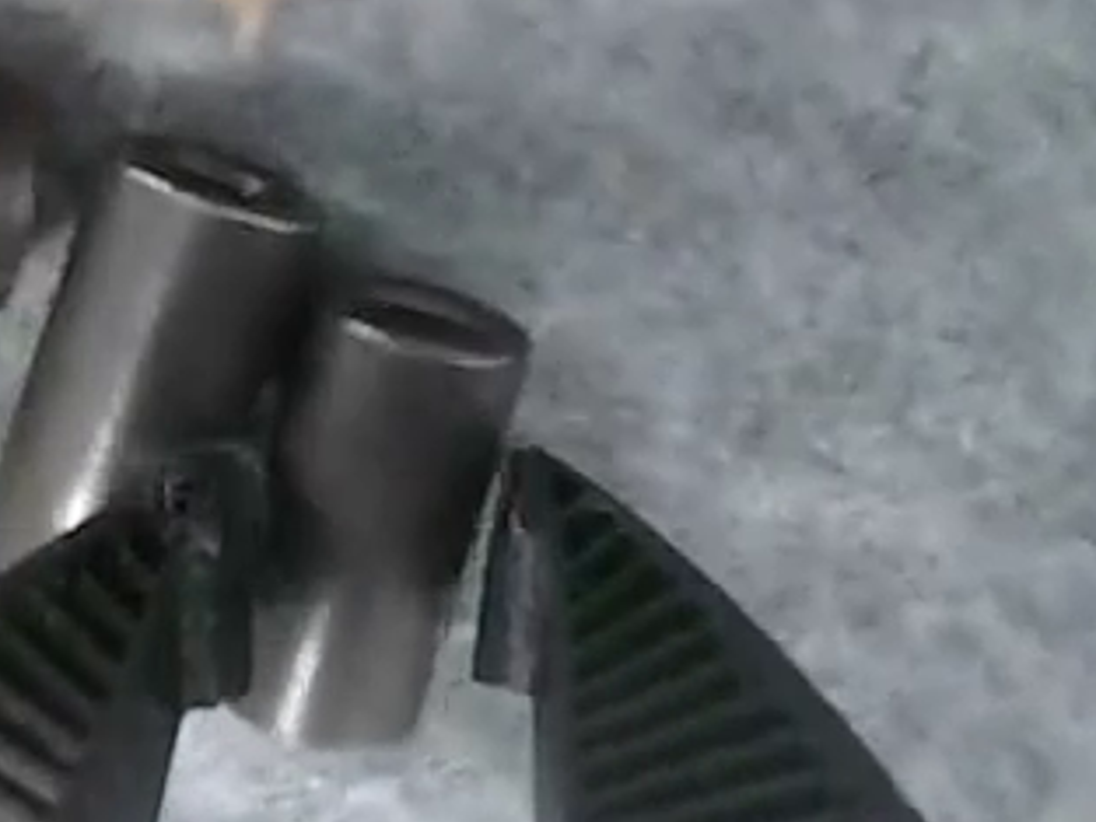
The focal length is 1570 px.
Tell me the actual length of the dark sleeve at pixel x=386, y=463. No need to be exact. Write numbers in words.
four centimetres
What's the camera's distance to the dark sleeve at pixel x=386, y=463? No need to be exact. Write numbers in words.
twelve centimetres
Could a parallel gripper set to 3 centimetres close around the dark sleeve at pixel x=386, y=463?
yes
